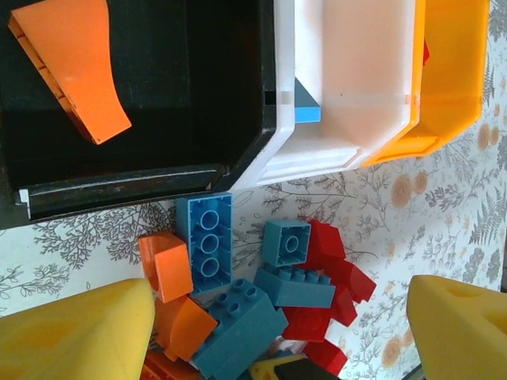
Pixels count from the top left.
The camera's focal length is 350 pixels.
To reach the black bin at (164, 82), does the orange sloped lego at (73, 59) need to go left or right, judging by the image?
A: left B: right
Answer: B: right
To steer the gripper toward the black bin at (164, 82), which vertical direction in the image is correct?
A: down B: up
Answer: B: up
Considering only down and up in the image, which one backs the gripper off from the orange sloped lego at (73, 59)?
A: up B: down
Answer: B: down
